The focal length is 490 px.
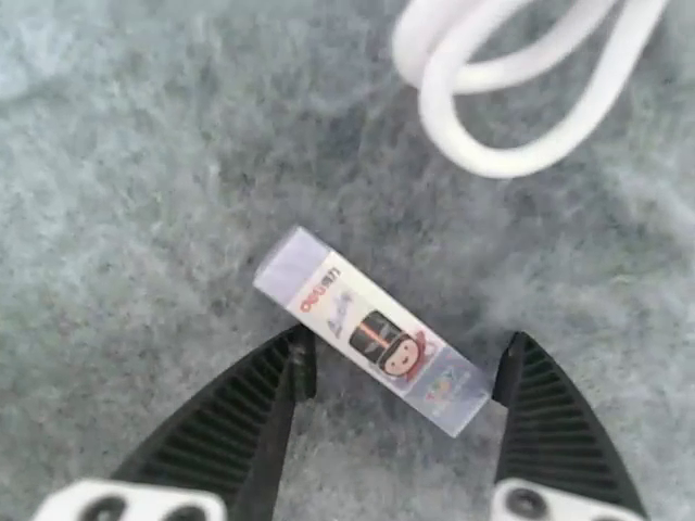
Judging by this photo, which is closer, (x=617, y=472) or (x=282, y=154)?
(x=617, y=472)

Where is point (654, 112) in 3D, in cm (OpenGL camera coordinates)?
(7.0, 3.5, -11.7)

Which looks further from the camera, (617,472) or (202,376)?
(202,376)

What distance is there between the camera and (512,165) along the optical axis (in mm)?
116

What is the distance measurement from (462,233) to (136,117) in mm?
84

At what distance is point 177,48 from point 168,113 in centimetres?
1.5

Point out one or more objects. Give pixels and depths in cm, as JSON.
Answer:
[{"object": "small eraser", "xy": [369, 328], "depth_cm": 11.6}]

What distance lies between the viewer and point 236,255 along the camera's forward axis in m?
0.12

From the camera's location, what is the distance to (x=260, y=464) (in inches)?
3.57

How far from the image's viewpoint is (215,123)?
0.12m

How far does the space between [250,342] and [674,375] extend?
11.2 centimetres

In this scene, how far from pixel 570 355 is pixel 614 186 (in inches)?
1.75

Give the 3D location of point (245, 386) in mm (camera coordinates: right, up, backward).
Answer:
(-24, -27, -104)

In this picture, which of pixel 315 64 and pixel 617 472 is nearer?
pixel 617 472

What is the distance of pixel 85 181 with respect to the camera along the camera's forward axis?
119 millimetres

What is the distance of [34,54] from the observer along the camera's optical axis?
4.49 inches

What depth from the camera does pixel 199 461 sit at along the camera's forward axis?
0.277ft

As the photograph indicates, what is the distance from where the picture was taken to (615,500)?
77 millimetres
